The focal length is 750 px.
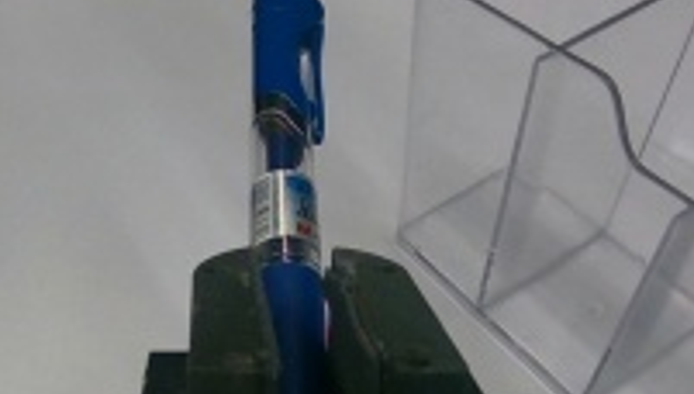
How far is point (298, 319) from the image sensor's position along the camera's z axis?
95mm

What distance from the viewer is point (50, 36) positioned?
1.158 feet

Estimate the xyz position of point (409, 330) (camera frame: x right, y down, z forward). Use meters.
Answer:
(0.007, 0.015, 0.083)

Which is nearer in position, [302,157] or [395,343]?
[395,343]

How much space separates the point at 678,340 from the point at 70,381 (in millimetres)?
167

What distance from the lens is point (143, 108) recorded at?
31.5 centimetres

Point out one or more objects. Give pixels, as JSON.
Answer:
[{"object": "clear organizer", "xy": [688, 202]}]

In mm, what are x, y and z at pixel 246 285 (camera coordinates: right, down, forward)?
(-13, 11, 92)

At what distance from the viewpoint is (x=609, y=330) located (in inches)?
7.59

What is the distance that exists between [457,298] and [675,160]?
7.2 cm

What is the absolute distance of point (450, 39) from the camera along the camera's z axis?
19.3 centimetres

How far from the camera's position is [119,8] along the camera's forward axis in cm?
36.8

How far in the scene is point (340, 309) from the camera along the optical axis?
0.091 m

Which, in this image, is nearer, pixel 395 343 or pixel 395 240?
pixel 395 343

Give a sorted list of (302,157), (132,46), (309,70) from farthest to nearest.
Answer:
1. (132,46)
2. (309,70)
3. (302,157)

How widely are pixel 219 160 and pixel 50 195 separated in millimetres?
67

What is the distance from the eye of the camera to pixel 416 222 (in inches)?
9.75

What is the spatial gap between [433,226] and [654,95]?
69 mm
